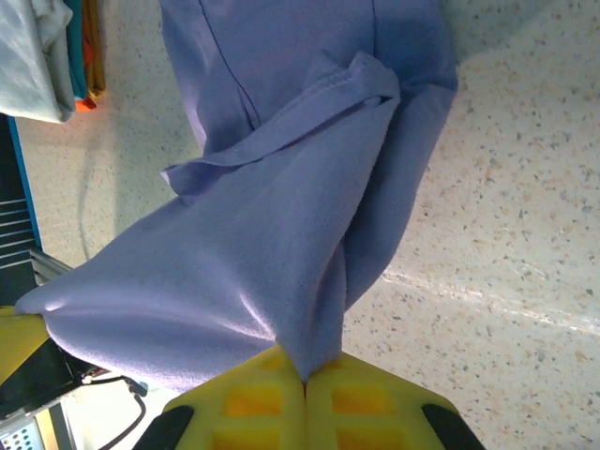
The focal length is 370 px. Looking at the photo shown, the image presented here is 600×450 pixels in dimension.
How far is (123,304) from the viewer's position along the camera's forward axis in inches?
6.53

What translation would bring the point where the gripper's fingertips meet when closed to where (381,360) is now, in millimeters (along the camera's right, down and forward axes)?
(53, 56, 159)

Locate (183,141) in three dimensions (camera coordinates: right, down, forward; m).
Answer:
(-0.104, -0.078, 0.324)

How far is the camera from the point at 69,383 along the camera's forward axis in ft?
1.296

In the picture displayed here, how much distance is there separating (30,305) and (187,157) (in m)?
0.167

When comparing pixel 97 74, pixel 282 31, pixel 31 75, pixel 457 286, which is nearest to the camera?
pixel 457 286

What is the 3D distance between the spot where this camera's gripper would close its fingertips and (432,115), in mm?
131

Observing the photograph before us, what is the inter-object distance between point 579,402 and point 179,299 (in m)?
0.202

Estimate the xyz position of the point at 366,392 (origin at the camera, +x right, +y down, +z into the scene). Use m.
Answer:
(0.013, 0.032, 0.071)

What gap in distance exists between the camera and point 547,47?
6.26 inches

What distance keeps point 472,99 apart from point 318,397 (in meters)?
0.170

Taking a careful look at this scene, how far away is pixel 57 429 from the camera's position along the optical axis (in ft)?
2.490

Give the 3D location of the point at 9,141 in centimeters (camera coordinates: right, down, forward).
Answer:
(-48.6, -14.6, 60.5)

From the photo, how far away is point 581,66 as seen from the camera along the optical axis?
15.4 centimetres

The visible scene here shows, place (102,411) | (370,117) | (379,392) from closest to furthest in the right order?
(379,392) → (370,117) → (102,411)

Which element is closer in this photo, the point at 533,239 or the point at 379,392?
the point at 379,392

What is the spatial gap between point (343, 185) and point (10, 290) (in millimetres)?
752

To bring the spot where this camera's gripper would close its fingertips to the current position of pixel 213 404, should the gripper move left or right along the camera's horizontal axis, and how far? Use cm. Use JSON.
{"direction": "left", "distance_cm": 1.7}

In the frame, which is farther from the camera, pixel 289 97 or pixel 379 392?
pixel 289 97

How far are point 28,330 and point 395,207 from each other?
0.691 feet

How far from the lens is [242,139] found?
0.260 meters

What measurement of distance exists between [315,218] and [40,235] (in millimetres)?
665

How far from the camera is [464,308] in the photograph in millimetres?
209

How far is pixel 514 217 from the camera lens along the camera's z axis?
182 mm

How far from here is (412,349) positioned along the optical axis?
23.5 cm

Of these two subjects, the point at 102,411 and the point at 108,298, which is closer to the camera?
the point at 108,298

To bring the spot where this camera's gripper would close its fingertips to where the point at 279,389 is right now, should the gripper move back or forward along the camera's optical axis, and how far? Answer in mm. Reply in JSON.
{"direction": "back", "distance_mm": 23}
